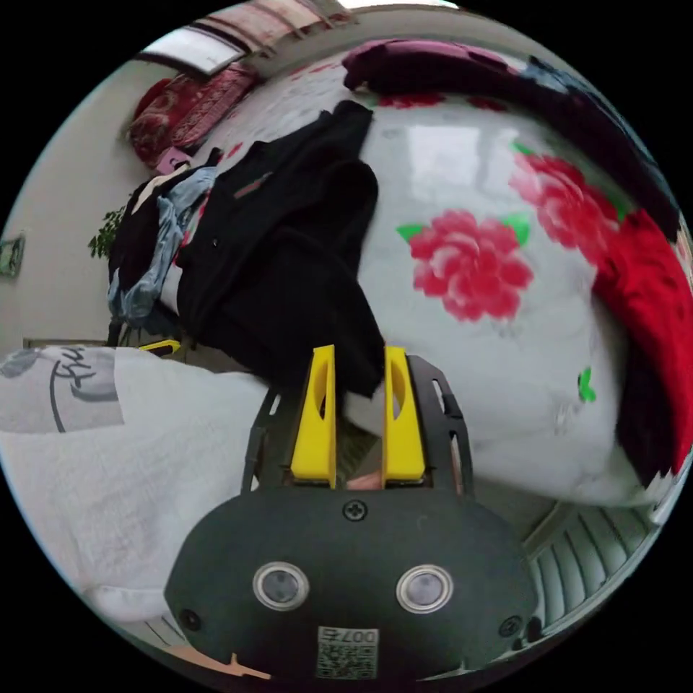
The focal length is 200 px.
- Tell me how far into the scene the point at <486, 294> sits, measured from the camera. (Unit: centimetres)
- Roughly 19.9 cm.
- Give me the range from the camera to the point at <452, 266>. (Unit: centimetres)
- Estimated at 21.5 cm.
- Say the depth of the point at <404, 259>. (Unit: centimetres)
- Estimated at 24.0 cm.
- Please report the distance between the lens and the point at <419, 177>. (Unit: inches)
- 9.0 in.
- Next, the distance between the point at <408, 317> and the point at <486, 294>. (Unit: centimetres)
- Straight line: 9.9 cm.
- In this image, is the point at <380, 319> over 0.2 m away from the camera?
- Yes.
